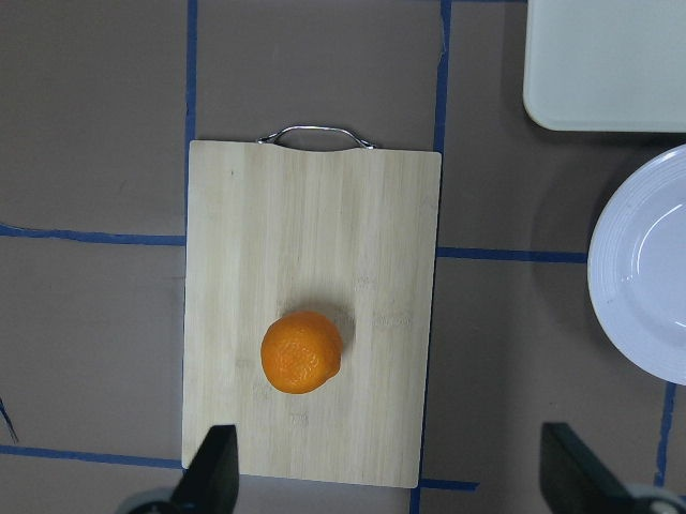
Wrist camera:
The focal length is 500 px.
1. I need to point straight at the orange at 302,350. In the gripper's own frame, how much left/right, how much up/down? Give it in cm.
left by 5.1 cm, down by 4.9 cm
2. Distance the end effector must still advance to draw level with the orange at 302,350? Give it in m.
0.255 m
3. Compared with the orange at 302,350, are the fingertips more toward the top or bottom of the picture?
bottom
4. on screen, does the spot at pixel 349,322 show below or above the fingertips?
above
